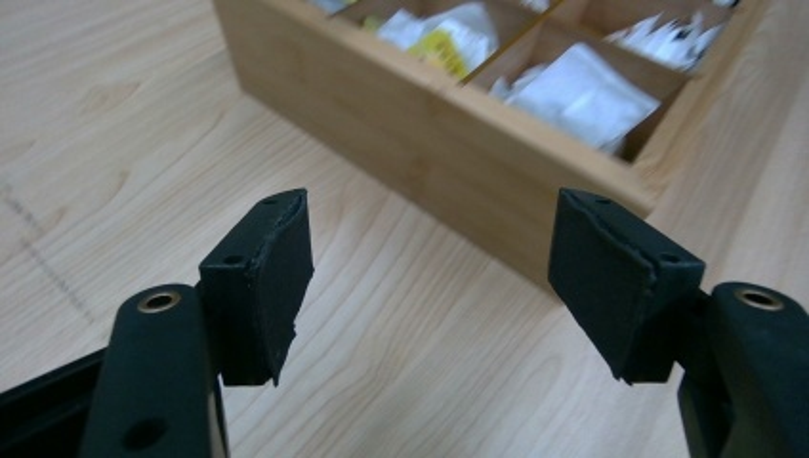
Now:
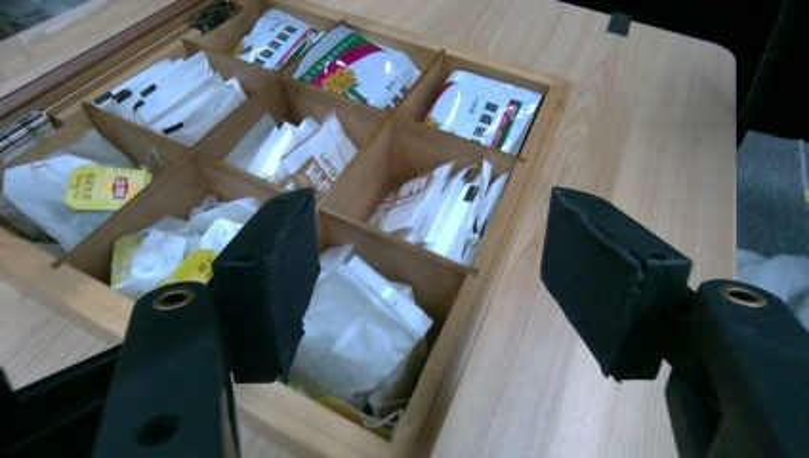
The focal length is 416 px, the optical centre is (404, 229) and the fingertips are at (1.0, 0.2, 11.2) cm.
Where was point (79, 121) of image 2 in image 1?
out of view
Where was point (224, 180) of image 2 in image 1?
out of view
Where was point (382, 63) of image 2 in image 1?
out of view
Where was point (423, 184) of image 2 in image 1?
[622, 35]
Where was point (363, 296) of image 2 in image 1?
[597, 72]
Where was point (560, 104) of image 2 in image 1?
out of view
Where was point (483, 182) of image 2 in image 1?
[694, 28]
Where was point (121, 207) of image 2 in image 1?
out of view
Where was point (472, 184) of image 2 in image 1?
[682, 28]
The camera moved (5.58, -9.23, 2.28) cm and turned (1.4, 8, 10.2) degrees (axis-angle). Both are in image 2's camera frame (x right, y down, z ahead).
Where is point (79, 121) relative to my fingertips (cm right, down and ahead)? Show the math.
Match in image 1: out of view, so can't triangulate
Depth by eye ≈ 20.7 cm
Right of the camera ≈ -16.4 cm
Down from the camera ≈ -5.5 cm
From the fingertips = (right, down, depth) - fingertips = (-16.4, -5.5, 20.7) - (1.0, 0.2, 11.2) = (-17.4, -5.7, 9.5) cm
Would the fingertips close on that exact spot? no
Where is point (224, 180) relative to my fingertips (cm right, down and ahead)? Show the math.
Match in image 1: out of view, so can't triangulate
Depth by eye ≈ 19.4 cm
Right of the camera = (x - centre x) * depth / focal length = (224 - 404) * 19.4 / 416 = -8.4 cm
Down from the camera = (y - centre y) * depth / focal length = (180 - 229) * 19.4 / 416 = -2.3 cm
From the fingertips = (right, down, depth) - fingertips = (-8.4, -2.3, 19.4) - (1.0, 0.2, 11.2) = (-9.4, -2.5, 8.2) cm
Would the fingertips close on that exact spot? no
